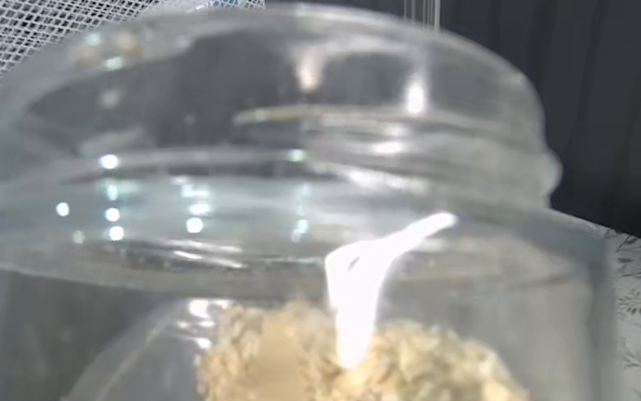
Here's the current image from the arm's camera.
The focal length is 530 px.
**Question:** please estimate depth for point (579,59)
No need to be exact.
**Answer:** Estimated at 72 centimeters.

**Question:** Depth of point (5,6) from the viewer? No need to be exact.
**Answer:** Close to 35 centimeters.

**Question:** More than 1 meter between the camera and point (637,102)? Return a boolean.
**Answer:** False

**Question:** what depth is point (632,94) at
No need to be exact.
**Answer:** Close to 70 centimeters.

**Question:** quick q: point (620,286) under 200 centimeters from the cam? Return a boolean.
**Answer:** True

